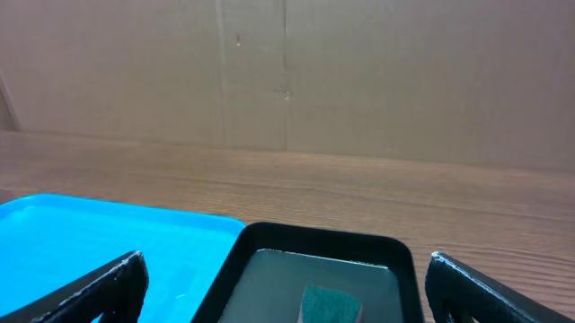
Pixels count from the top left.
[request] wrist camera: gripper needs up or down to point at the sponge?
[reply] down
[request] Sideways distance, fingertips to the sponge?
[reply] 3.9 centimetres right
[request] how far till the fingertips are even with the sponge
[reply] 10.7 centimetres
